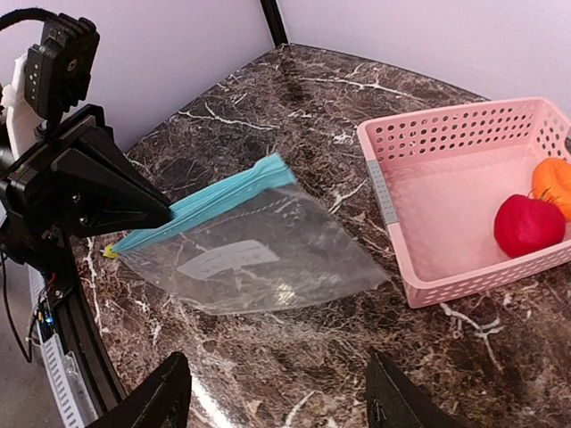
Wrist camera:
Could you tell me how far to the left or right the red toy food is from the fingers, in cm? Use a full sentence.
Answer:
The left/right displacement of the red toy food relative to the tool tip is 23.8 centimeters right.
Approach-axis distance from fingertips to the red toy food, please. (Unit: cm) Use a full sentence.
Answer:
For the fingertips to be even with the red toy food, the arm must advance 13.5 centimeters.
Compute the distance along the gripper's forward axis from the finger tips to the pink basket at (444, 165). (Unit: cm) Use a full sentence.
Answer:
The gripper's remaining advance to be level with the pink basket is 29.6 centimeters.
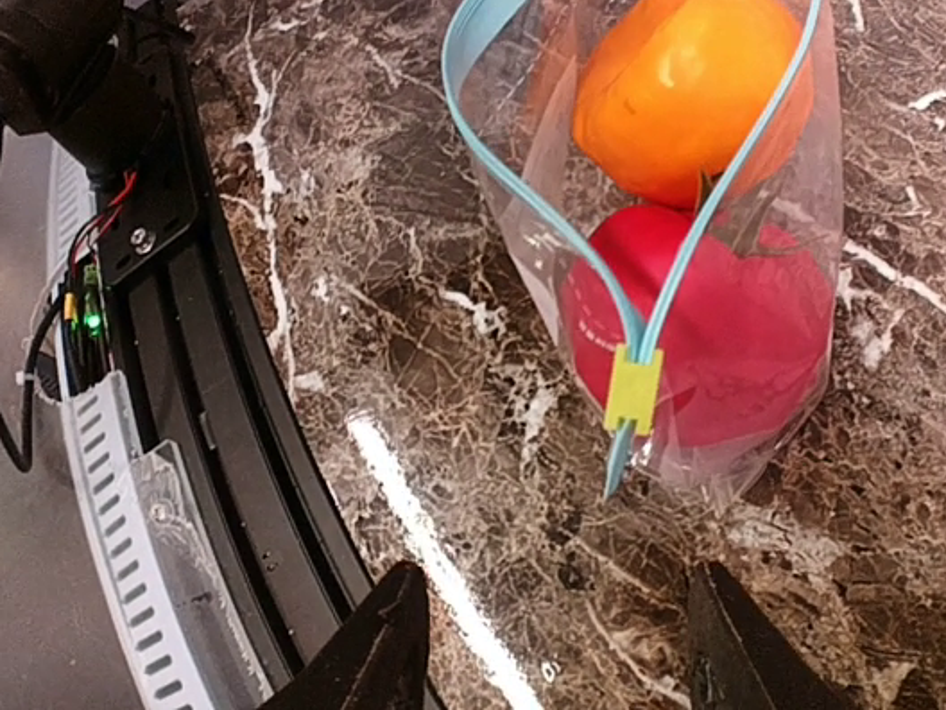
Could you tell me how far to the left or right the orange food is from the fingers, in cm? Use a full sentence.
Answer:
The left/right displacement of the orange food relative to the tool tip is 3.0 centimeters right.
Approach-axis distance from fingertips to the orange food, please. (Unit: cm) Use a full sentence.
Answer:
For the fingertips to be even with the orange food, the arm must advance 8.9 centimeters.
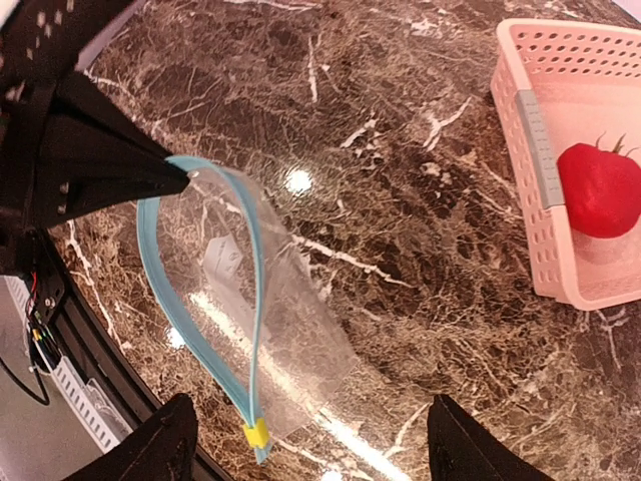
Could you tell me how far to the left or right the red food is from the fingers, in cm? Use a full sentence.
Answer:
The left/right displacement of the red food relative to the tool tip is 19.7 centimeters right.
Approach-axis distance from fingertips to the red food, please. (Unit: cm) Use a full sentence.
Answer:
For the fingertips to be even with the red food, the arm must advance 11.5 centimeters.
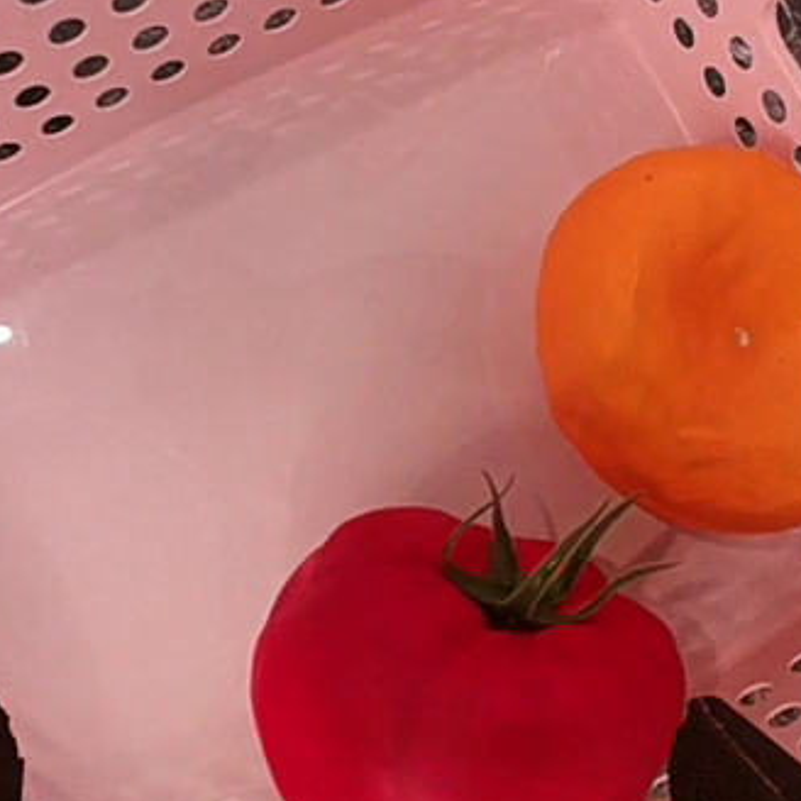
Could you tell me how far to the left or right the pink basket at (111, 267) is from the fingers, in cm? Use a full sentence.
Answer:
The left/right displacement of the pink basket relative to the tool tip is 5.9 centimeters left.
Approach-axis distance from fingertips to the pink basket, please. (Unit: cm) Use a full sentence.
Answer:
For the fingertips to be even with the pink basket, the arm must advance 12.9 centimeters.
